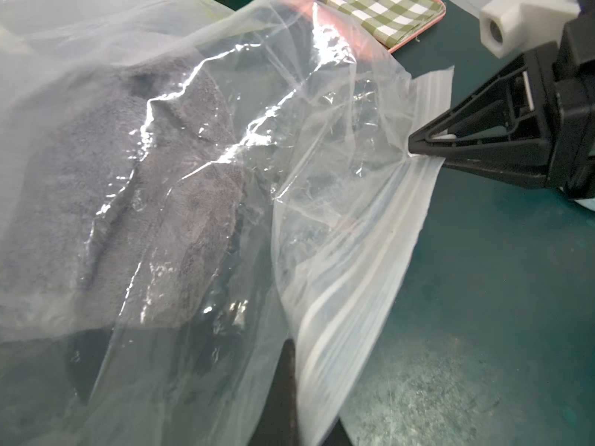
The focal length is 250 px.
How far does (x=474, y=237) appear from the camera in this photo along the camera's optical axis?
10.23 inches

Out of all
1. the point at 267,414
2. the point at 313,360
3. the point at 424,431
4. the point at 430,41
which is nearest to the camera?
the point at 267,414

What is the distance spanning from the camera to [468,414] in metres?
0.20

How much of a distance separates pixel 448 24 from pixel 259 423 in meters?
0.57

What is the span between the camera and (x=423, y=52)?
38.0cm

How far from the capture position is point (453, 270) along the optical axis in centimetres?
24.3

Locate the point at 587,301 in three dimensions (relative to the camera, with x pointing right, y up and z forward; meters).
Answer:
(0.285, -0.072, 0.244)

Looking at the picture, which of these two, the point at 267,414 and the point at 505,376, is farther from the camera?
the point at 505,376

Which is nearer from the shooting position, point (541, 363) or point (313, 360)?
point (313, 360)

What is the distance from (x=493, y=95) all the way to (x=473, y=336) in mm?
184

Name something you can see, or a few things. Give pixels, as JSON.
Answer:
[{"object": "grey towel", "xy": [117, 194]}, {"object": "zip-seal strip", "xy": [368, 251]}]

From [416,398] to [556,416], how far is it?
0.12m

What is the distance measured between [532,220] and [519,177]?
164 mm

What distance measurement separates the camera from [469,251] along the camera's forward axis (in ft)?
0.83

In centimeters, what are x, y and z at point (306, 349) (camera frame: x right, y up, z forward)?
(0.3, -4.4, 9.3)

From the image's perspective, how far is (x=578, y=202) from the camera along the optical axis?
0.29 meters

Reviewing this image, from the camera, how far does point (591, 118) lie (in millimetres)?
124

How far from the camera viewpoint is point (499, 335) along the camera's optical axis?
223 millimetres
